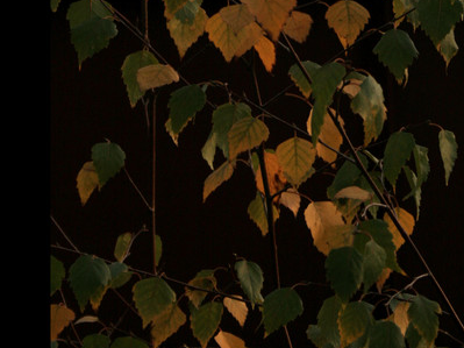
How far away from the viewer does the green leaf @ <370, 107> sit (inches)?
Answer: 41.9in
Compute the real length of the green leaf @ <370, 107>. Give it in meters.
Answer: 0.045m
